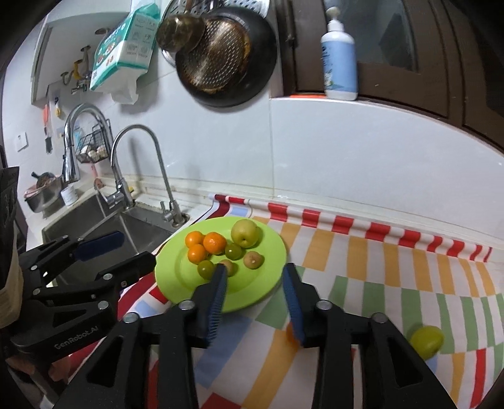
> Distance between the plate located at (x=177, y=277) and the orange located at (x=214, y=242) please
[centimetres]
Around 8.5 centimetres, point to point.
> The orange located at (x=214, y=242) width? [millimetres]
38 millimetres, roughly.
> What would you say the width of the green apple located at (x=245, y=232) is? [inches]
Around 1.9 inches across.
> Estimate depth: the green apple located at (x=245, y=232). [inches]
About 12.6 inches from the camera.
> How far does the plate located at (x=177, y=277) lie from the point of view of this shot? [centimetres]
The depth is 28.0 centimetres.
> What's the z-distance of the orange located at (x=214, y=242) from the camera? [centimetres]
Around 31.1 centimetres.
